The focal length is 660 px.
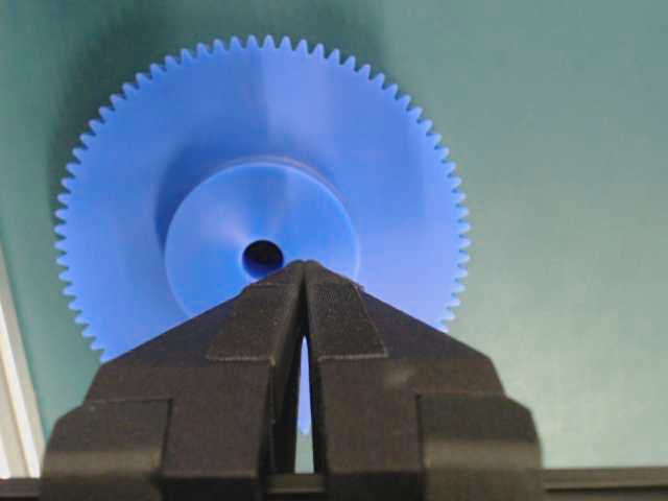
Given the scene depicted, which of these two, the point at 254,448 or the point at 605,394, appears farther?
the point at 605,394

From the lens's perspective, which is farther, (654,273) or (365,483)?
(654,273)

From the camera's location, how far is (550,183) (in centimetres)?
22.3

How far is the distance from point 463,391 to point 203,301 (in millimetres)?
129

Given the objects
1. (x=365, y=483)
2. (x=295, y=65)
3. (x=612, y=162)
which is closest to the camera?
(x=365, y=483)

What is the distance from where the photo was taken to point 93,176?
205 millimetres

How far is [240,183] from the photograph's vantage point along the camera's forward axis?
0.647 ft

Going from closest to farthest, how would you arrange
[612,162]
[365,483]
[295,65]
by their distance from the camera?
[365,483], [295,65], [612,162]

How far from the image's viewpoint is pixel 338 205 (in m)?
0.20

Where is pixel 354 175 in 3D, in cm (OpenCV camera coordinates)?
(1.0, -2.2, 20.7)

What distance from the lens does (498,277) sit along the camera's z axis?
0.23 m

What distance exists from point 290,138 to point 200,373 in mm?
121

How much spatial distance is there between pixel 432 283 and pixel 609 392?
0.09 m

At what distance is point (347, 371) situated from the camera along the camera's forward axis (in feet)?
0.31

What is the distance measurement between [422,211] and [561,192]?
0.169 ft

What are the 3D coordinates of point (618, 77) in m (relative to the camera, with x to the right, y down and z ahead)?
(0.097, -0.055, 0.216)

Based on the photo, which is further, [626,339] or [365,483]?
[626,339]

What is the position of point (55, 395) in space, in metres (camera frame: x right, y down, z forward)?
(-0.094, 0.053, 0.236)

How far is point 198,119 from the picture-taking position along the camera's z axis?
20.1 centimetres

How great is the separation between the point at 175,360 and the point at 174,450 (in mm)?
16

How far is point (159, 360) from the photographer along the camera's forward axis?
0.10 meters

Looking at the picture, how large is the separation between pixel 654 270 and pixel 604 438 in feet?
0.22

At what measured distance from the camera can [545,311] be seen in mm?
235
